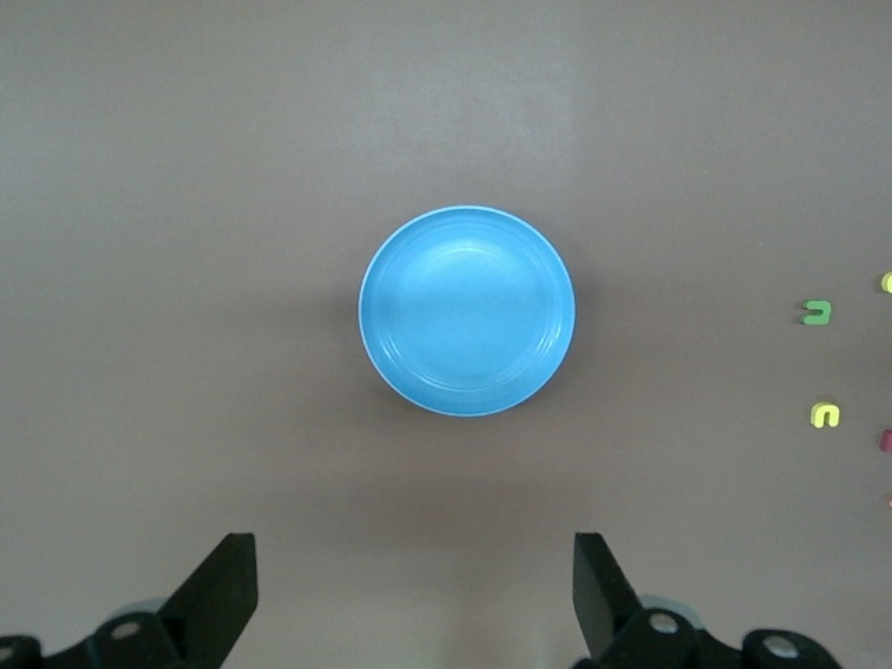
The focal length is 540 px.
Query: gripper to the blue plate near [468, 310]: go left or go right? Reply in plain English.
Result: To line up with the blue plate near [468, 310], the gripper must shift right.
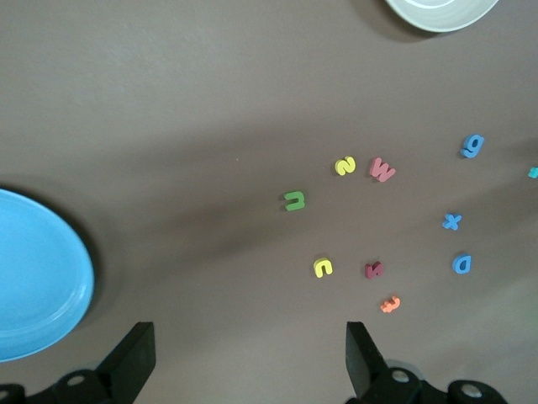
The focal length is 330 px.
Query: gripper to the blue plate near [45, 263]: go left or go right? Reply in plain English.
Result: To line up with the blue plate near [45, 263], the gripper must shift left.
